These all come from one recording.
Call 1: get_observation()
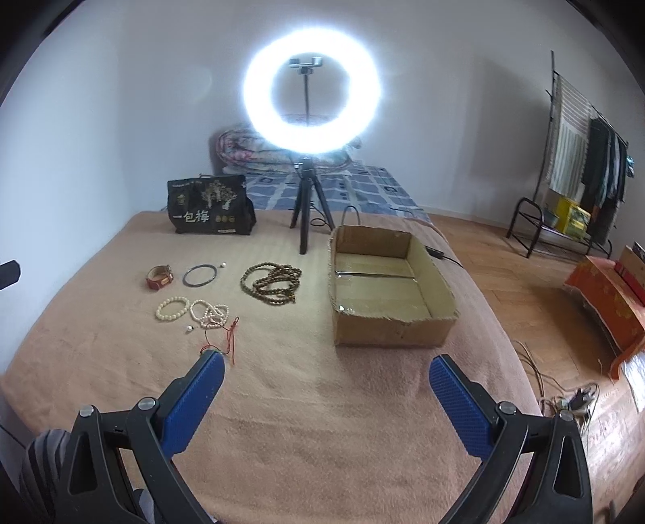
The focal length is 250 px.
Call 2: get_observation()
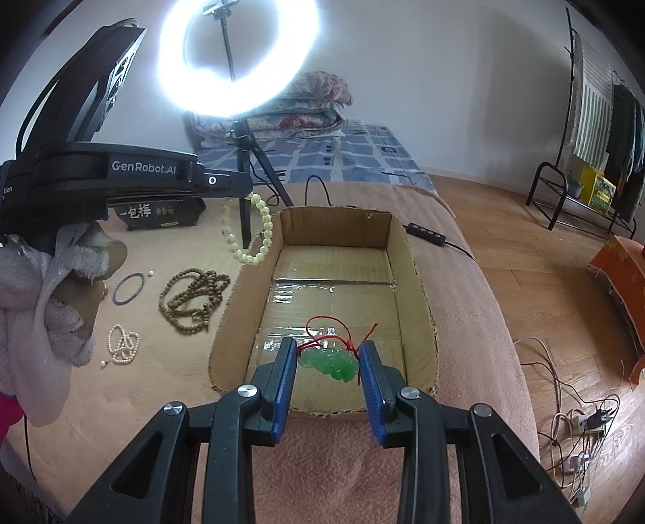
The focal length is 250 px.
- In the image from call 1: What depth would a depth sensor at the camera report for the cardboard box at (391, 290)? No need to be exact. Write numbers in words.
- Forty-two centimetres.
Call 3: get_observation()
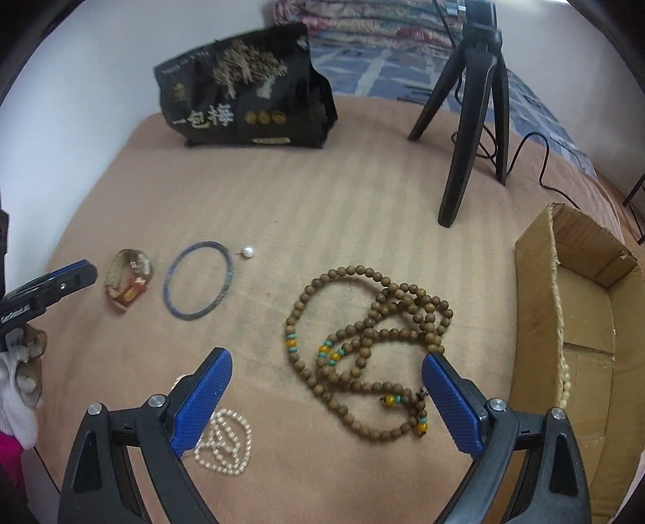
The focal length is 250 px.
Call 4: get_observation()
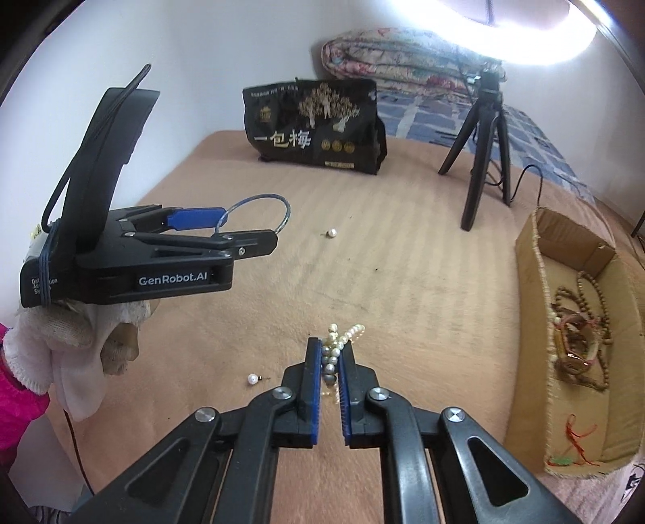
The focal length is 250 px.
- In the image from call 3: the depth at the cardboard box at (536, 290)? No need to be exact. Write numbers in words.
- Twelve centimetres.
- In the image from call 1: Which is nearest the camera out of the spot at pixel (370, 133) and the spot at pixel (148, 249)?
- The spot at pixel (148, 249).
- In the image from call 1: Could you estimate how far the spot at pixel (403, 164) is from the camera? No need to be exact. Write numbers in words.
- One hundred sixty-one centimetres.
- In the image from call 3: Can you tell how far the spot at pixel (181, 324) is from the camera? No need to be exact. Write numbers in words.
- Seventeen centimetres.
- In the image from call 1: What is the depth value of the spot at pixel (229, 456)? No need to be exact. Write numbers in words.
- Nineteen centimetres.
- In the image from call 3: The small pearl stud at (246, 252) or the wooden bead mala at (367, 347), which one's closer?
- The wooden bead mala.
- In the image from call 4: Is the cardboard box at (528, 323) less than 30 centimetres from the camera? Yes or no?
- Yes.
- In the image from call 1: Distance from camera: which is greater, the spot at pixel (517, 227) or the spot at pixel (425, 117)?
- The spot at pixel (517, 227).
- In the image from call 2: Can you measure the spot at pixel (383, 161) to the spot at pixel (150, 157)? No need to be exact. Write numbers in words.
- Seventy-six centimetres.
